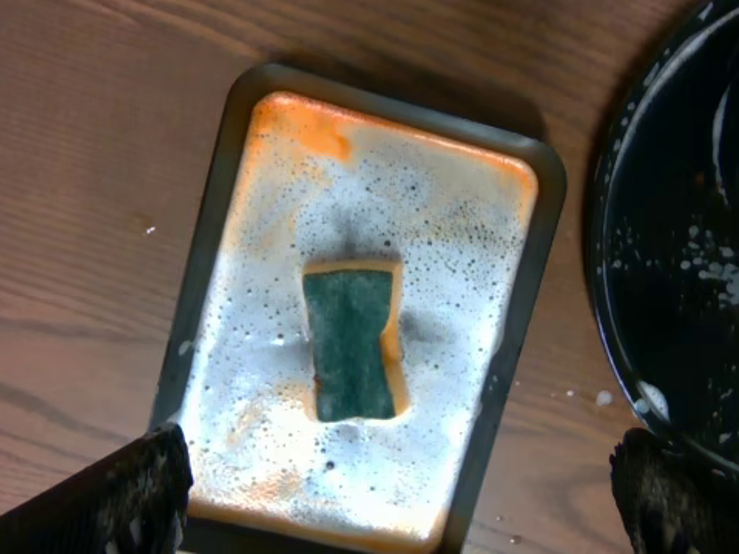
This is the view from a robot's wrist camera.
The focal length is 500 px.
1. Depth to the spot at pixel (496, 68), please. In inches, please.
11.9 in
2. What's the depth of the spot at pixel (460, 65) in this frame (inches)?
11.9 in
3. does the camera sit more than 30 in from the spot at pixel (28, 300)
No
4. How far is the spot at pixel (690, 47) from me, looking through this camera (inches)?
11.5 in
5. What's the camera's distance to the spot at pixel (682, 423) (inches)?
12.2 in
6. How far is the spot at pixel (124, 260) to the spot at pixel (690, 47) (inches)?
14.5 in
